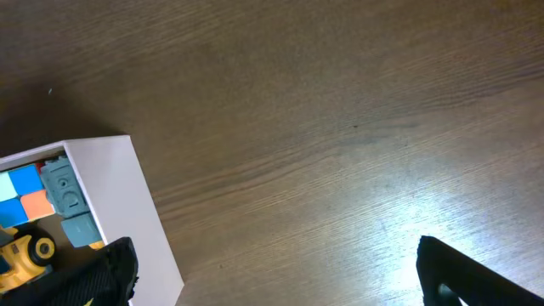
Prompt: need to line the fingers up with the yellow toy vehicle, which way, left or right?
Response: left

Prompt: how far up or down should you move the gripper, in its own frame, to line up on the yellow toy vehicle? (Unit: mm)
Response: 135 millimeters down

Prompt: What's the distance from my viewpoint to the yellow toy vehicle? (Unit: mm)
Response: 273 millimeters

